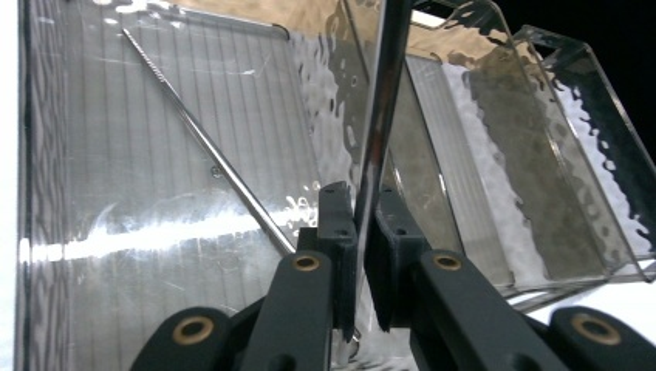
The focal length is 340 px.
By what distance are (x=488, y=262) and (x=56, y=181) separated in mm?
313

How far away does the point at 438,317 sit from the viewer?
0.061 meters

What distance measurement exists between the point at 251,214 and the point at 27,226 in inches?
4.59

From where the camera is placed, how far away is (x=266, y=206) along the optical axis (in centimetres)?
21.6

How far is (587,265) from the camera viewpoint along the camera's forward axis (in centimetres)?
25.7

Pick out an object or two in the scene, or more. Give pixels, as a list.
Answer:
- thin dark chopstick (390, 85)

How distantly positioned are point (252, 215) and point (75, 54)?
0.456 ft

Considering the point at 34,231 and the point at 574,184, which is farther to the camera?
the point at 574,184

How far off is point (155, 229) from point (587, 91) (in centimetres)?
50.3

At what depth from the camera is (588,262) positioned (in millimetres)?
256

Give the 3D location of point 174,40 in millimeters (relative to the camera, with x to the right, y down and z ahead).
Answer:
(-104, -98, 226)

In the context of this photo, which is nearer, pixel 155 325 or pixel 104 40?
pixel 155 325

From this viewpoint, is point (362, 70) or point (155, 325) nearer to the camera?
point (155, 325)

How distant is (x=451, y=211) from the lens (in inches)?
7.35

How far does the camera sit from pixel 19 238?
0.319 ft

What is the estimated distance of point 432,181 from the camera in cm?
19.8

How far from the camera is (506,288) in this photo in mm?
302

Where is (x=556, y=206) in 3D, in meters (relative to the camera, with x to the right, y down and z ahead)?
(0.189, 0.017, 0.276)
